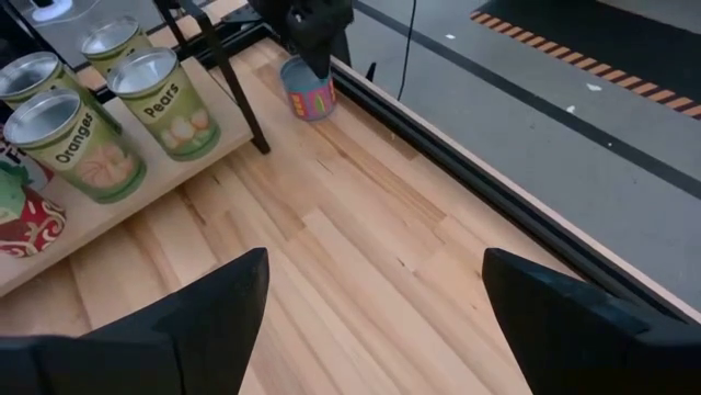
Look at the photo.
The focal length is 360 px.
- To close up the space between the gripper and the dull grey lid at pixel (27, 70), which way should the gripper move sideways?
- Left
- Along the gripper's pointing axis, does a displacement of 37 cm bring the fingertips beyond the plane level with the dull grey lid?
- Yep
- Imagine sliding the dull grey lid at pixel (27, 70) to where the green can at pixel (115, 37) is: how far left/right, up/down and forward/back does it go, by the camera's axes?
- Right by 8.1 cm, up by 4.0 cm, forward by 1.3 cm
